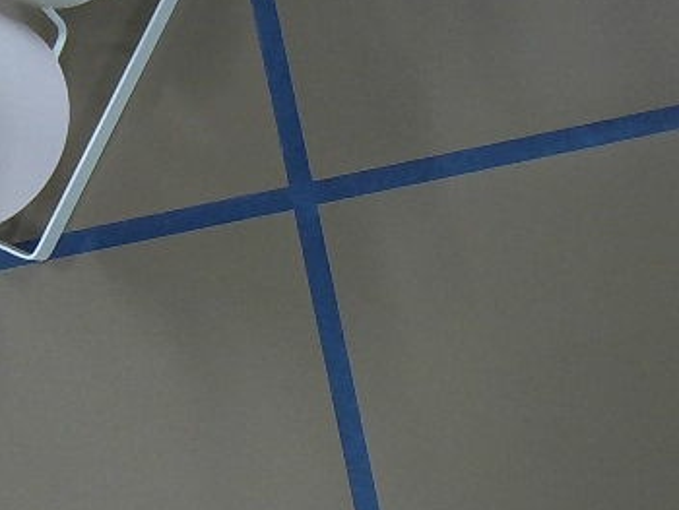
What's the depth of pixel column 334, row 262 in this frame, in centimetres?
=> 37.6 cm.
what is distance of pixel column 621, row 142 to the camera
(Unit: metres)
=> 0.373 m.
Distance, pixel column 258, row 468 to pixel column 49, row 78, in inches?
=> 7.0 in.
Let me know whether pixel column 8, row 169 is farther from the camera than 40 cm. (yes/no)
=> No.
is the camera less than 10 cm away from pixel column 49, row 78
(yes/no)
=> No.
